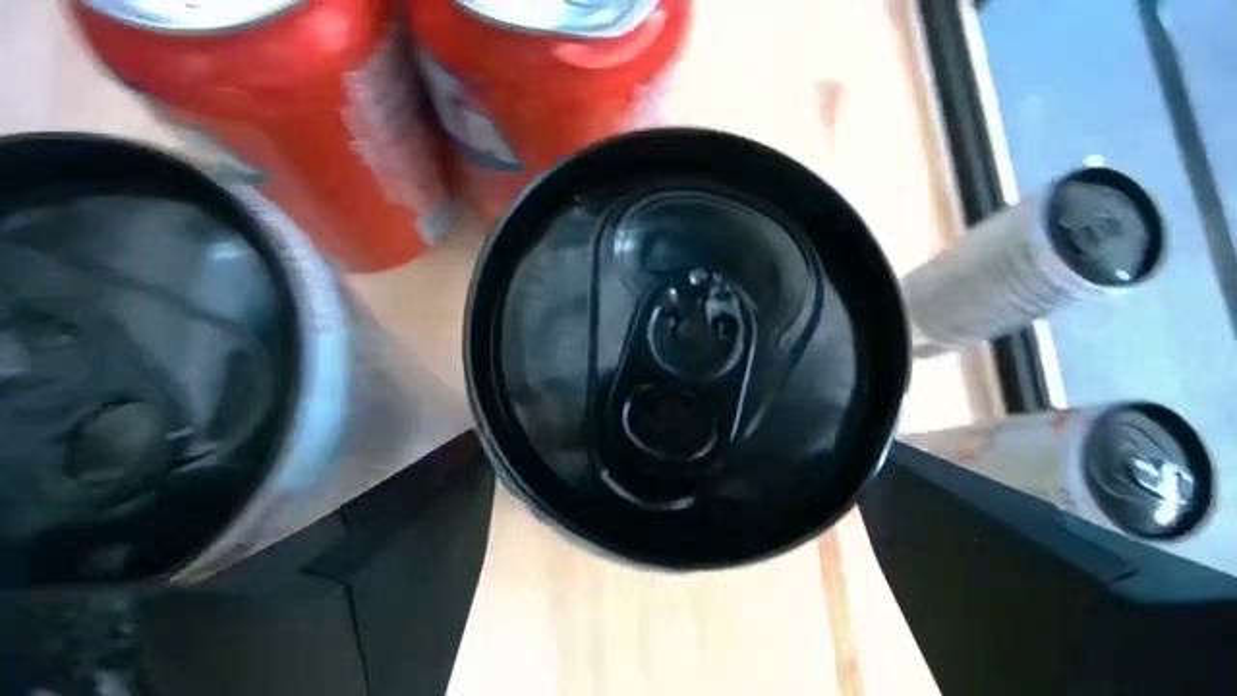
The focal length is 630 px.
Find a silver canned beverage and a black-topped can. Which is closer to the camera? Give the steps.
Silver canned beverage: at (1067, 248), depth ≈ 26.1 cm
Black-topped can: at (689, 345), depth ≈ 9.3 cm
Compare the depths: 9.3 < 26.1
Closer: black-topped can
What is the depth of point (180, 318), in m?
0.071
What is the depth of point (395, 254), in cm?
21.6
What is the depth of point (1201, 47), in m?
1.629
